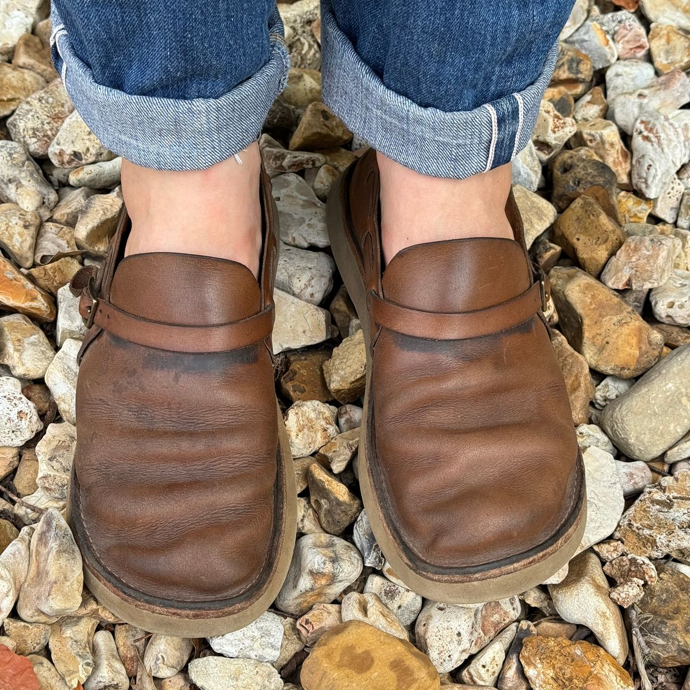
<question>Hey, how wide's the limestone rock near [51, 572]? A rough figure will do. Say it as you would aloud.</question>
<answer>thirty millimetres</answer>
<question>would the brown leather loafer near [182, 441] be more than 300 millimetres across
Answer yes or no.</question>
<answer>no</answer>
